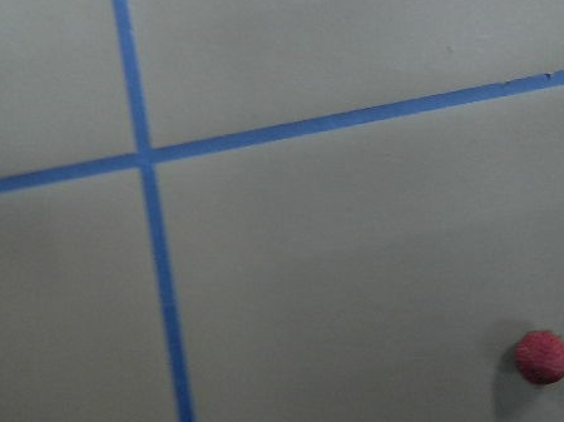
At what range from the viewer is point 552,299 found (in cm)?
36.5

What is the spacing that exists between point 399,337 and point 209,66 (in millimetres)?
209

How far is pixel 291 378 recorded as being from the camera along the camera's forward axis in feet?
1.180

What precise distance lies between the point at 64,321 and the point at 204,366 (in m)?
0.090

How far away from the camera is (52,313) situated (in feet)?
1.183

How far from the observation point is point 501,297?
1.197 feet

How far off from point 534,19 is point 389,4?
0.320 ft

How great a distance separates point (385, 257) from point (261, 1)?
0.184 meters

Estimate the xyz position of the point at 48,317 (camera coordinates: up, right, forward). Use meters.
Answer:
(-0.065, -0.142, 0.360)

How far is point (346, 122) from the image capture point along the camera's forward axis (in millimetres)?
372

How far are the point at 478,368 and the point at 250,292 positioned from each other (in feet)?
0.486

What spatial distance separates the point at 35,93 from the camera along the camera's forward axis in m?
0.371

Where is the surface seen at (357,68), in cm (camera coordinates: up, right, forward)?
(9.3, 4.9, 37.5)

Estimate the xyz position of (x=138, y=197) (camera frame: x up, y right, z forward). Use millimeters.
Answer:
(9, -90, 367)

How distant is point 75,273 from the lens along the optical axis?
14.28 inches

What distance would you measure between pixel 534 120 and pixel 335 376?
20.7cm

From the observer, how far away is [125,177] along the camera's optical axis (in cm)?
36.8

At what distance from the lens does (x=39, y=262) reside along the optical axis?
0.363 m
